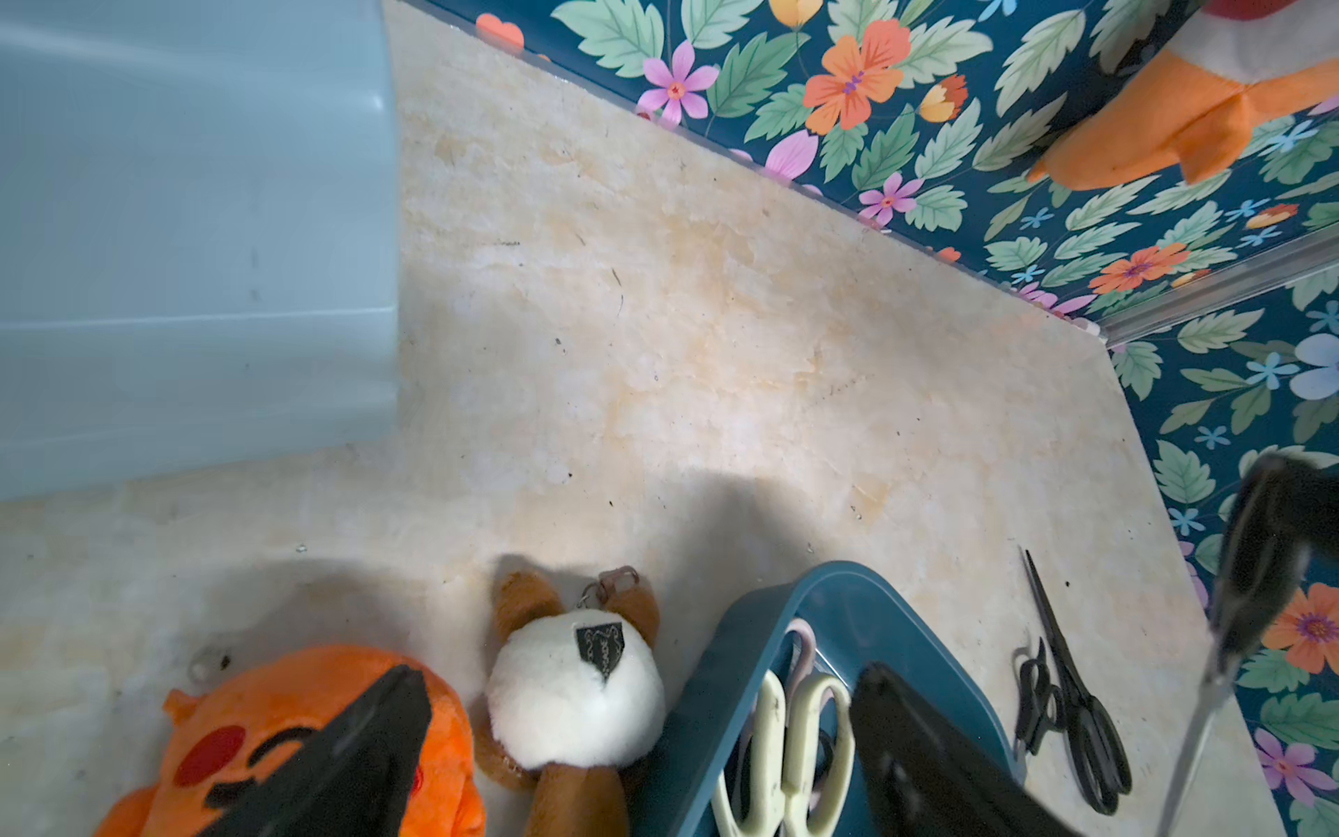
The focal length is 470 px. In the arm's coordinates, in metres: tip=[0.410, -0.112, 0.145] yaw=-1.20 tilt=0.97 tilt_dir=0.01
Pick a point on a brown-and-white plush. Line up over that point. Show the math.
Brown-and-white plush: at (574, 692)
Going straight down, the gripper lands at: (529, 667)
Gap right in the picture ~ 0.016 m
Gap up in the picture ~ -0.008 m
Picture right, in the arm's axes = (cos(yaw), sin(yaw)) = (cos(-1.20), sin(-1.20)) = (0.362, -0.932)
Picture up, in the arm's axes = (-sin(yaw), cos(yaw)) = (0.932, 0.362)
Move = gap right * picture right + gap up * picture up = 0.016 * (0.362, -0.932) + (-0.008) * (0.932, 0.362) = (-0.002, -0.018) m
New position = tip + move = (0.410, -0.112) + (-0.002, -0.018) = (0.408, -0.130) m
Length of the move = sqrt((-0.002)**2 + (-0.018)**2) = 0.018 m
Lined up already (within 0.02 m)? 0.018 < 0.02, so yes
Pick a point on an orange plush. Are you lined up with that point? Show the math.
Orange plush: at (239, 730)
Going straight down, the gripper lands at: (529, 667)
Gap right in the picture ~ -0.080 m
Gap up in the picture ~ -0.013 m
Picture right, in the arm's axes = (cos(yaw), sin(yaw)) = (cos(-1.20), sin(-1.20)) = (0.362, -0.932)
Picture up, in the arm's axes = (-sin(yaw), cos(yaw)) = (0.932, 0.362)
Move = gap right * picture right + gap up * picture up = -0.080 * (0.362, -0.932) + (-0.013) * (0.932, 0.362) = (-0.041, 0.070) m
New position = tip + move = (0.410, -0.112) + (-0.041, 0.070) = (0.369, -0.042) m
Length of the move = sqrt((-0.041)**2 + 0.070**2) = 0.081 m
Lined up (within 0.02 m)? 0.081 >= 0.02, so no
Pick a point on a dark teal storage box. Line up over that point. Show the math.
Dark teal storage box: at (867, 626)
Going straight down, the gripper lands at: (529, 667)
Gap right in the picture ~ 0.172 m
Gap up in the picture ~ 0.015 m
Picture right, in the arm's axes = (cos(yaw), sin(yaw)) = (cos(-1.20), sin(-1.20)) = (0.362, -0.932)
Picture up, in the arm's axes = (-sin(yaw), cos(yaw)) = (0.932, 0.362)
Move = gap right * picture right + gap up * picture up = 0.172 * (0.362, -0.932) + 0.015 * (0.932, 0.362) = (0.076, -0.155) m
New position = tip + move = (0.410, -0.112) + (0.076, -0.155) = (0.486, -0.267) m
Length of the move = sqrt(0.076**2 + (-0.155)**2) = 0.173 m
Lined up already (within 0.02 m)? 0.173 >= 0.02, so no
